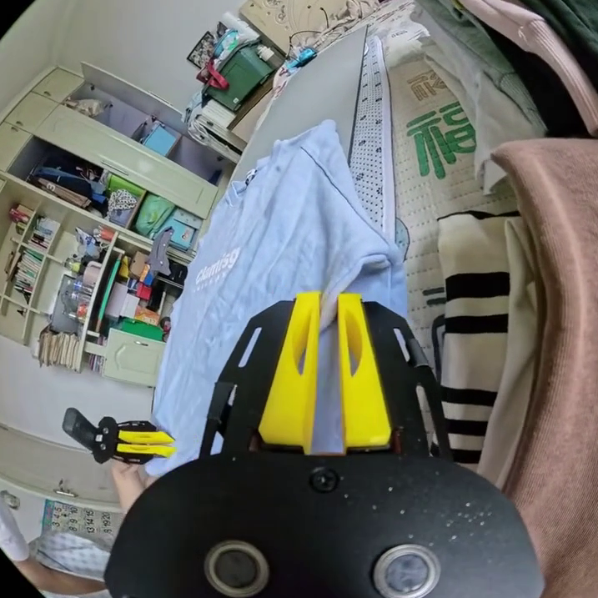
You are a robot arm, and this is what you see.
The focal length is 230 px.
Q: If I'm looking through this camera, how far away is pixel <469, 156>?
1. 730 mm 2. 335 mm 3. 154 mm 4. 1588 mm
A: 3.
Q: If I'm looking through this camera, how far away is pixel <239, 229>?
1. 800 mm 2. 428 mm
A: 2.
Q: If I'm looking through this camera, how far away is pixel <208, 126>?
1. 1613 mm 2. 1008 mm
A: 1.
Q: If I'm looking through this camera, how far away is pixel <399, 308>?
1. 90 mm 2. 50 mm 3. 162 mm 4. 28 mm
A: 3.
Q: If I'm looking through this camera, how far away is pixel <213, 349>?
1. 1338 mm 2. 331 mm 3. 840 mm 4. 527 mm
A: 2.
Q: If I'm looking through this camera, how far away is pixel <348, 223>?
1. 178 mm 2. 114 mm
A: 1.
